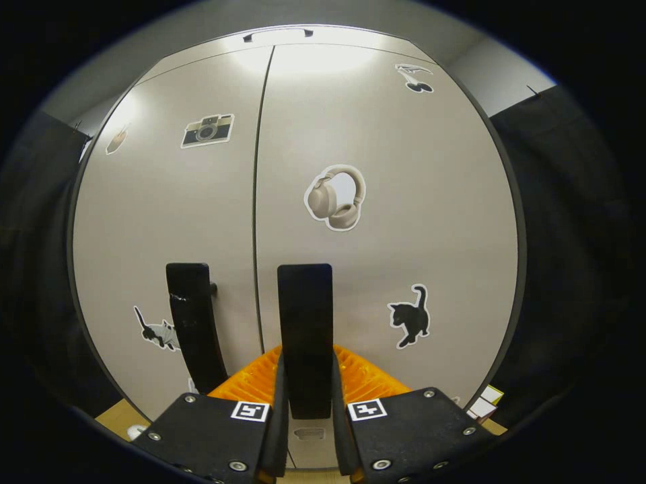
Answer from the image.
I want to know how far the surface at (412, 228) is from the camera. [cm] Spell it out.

seventeen centimetres

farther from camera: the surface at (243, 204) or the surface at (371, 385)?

the surface at (243, 204)

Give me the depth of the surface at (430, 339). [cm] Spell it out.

sixteen centimetres

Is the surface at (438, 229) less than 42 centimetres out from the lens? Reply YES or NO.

YES

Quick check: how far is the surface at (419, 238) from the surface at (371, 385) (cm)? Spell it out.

thirteen centimetres

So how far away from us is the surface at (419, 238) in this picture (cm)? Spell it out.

seventeen centimetres

